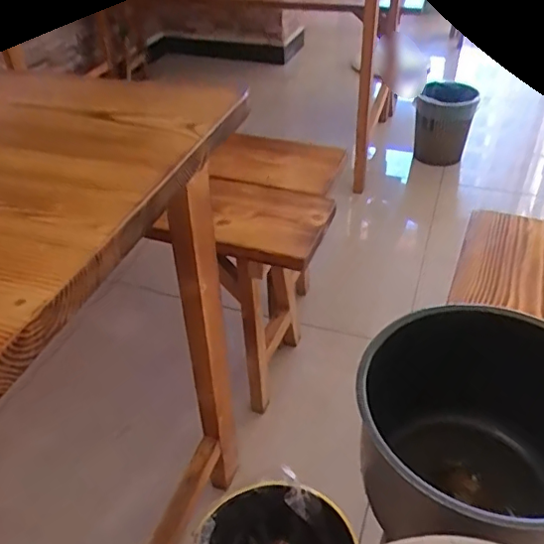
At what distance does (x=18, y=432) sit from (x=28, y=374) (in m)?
0.144

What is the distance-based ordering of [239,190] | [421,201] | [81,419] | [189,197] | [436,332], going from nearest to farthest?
[189,197] < [436,332] < [239,190] < [81,419] < [421,201]

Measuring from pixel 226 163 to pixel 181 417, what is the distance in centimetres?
108.6

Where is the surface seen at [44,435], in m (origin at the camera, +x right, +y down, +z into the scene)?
(-0.559, 0.401, 1.385)

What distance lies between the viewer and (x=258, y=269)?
909 mm

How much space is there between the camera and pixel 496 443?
678 millimetres

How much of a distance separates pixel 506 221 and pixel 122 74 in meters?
1.003

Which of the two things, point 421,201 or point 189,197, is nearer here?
point 189,197

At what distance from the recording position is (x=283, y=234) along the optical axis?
2.945 feet

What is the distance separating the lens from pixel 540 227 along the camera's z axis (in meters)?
0.910

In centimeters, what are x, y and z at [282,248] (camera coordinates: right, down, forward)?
(1.6, -3.6, 86.6)

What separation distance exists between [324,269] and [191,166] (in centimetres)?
104.3

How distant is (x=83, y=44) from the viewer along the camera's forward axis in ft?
4.143

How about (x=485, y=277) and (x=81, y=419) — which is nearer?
(x=485, y=277)

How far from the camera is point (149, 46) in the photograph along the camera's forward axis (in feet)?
5.091

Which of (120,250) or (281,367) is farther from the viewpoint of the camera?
(281,367)

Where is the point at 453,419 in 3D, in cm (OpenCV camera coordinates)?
(21.6, 17.6, 67.4)

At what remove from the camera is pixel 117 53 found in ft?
4.617

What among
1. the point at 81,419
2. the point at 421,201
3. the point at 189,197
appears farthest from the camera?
the point at 421,201

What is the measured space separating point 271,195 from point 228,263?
186mm

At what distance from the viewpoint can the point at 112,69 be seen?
1403 millimetres

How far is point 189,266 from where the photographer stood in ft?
2.168

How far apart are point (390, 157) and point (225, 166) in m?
1.512
